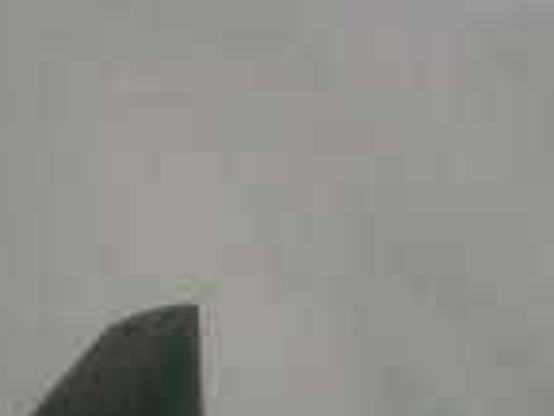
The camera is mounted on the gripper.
Determine whether the spot at pixel (479, 242) is located at a distance greater than 15 inches from the camera.
no
Determine whether the spot at pixel (322, 353) is located at a distance greater than 2.9 inches from the camera.
yes
Determine whether the spot at pixel (208, 124) is located at a distance greater than 6 inches from the camera.
yes
Determine whether the spot at pixel (139, 66) is located at a distance greater than 20 inches from the camera.
no
Determine whether the spot at pixel (521, 265) is located at a distance greater than 4.2 inches from the camera.
yes
Determine whether the spot at pixel (307, 406) is located at a distance greater than 10 inches from the camera.
no
